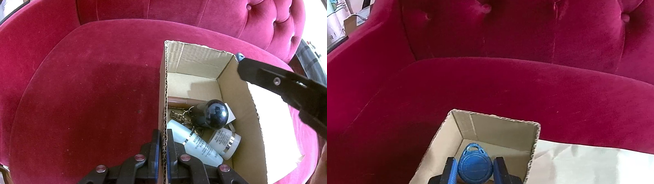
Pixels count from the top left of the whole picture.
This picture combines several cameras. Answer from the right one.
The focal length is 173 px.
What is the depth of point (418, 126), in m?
0.314
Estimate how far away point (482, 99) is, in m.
0.329
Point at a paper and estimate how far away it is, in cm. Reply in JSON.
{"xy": [604, 175], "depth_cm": 17.9}
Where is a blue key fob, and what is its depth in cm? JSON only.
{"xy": [475, 165], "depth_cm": 12.2}
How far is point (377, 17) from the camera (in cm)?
40.3
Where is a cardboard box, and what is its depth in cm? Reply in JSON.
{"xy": [495, 125], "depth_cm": 21.8}
